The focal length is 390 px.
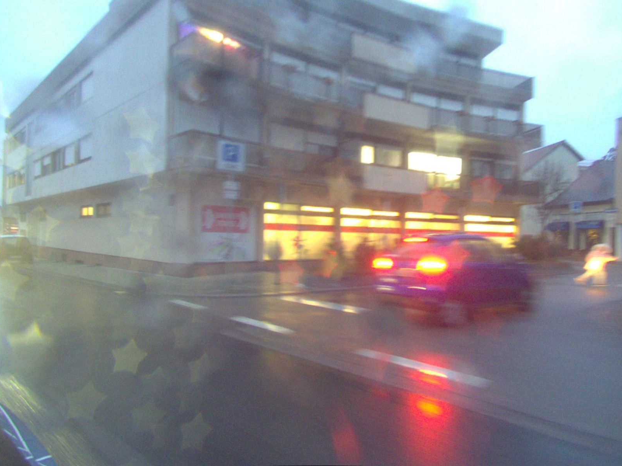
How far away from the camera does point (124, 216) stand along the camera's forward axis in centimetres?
1781

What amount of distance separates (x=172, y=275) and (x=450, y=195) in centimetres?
1313

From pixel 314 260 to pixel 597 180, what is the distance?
75.7 ft

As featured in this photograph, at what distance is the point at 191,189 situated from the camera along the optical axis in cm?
1381

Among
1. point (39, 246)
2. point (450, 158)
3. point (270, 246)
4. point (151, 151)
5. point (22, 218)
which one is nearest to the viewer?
point (151, 151)

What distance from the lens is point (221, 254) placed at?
14.9 meters

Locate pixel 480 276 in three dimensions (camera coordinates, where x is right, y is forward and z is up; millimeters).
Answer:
(2765, 6263, -696)

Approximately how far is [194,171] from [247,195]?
244 cm

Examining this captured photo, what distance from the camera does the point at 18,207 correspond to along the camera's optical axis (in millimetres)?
32625

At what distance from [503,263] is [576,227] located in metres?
26.7

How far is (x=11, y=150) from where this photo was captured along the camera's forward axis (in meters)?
33.8

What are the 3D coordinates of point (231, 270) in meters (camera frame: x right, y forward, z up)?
(-3.07, 15.02, -1.39)

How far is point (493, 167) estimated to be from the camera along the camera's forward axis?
21.8 m

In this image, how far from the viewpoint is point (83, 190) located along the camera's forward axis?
19.3 m

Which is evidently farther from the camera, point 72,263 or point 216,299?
point 72,263

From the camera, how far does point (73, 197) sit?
76.6 ft

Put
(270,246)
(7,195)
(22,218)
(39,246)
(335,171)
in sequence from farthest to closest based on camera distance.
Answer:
(7,195)
(22,218)
(39,246)
(335,171)
(270,246)

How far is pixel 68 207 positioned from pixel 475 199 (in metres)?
23.6

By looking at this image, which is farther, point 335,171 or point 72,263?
point 72,263

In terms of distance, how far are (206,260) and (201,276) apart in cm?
59

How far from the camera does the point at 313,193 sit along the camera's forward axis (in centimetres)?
1746

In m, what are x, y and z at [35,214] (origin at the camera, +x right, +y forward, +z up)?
(-21.29, 30.51, 1.36)

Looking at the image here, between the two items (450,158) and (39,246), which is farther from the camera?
(39,246)
